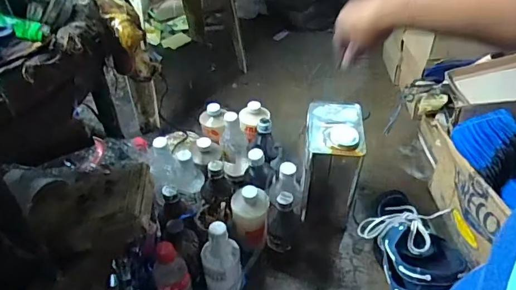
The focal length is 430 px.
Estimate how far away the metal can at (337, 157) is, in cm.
91.5
